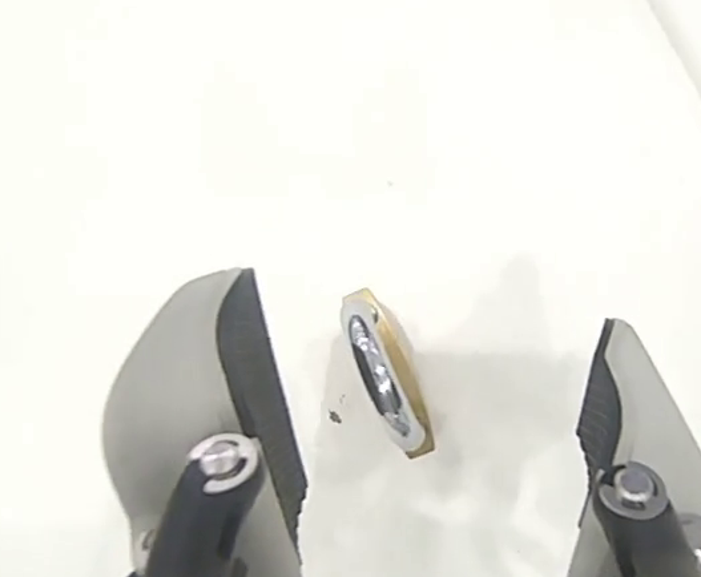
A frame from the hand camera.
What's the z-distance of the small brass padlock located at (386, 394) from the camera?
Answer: about 16.6 cm
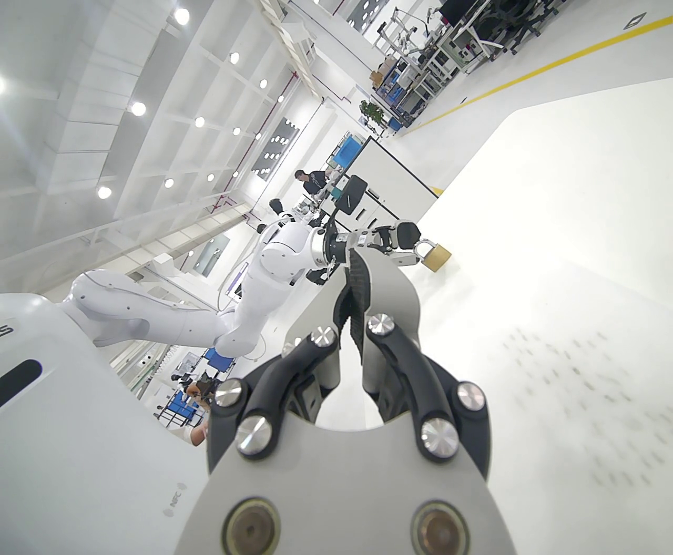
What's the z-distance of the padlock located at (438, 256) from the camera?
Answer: about 43.7 cm
